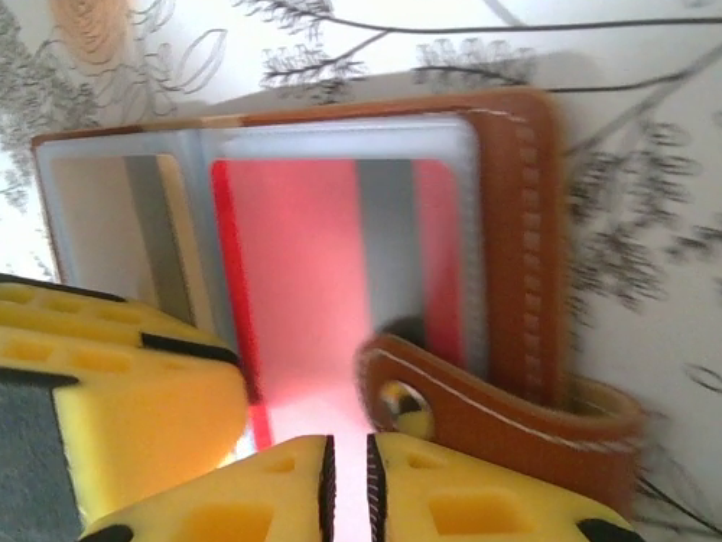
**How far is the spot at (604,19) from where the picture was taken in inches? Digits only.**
2.6

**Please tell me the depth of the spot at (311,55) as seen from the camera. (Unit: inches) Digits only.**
3.8

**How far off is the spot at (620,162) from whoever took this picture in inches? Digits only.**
2.8

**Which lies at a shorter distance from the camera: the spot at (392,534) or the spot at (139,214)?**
spot at (392,534)

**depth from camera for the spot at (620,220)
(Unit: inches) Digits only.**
2.9

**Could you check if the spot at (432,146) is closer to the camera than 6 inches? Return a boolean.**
True

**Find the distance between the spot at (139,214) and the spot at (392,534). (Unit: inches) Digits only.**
4.0

